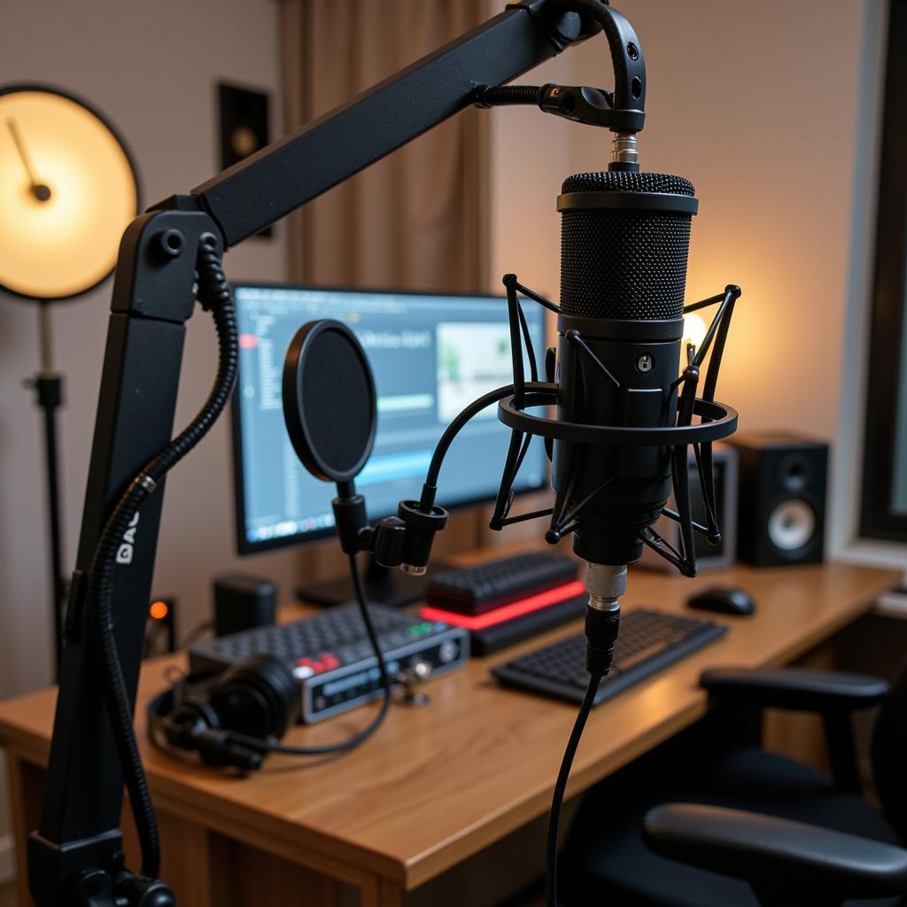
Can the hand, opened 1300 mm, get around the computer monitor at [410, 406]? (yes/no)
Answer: yes
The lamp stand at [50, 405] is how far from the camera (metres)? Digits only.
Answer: 2.638
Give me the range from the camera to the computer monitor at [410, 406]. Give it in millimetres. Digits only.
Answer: 2405
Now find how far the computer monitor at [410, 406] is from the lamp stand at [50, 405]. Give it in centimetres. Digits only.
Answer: 68.7
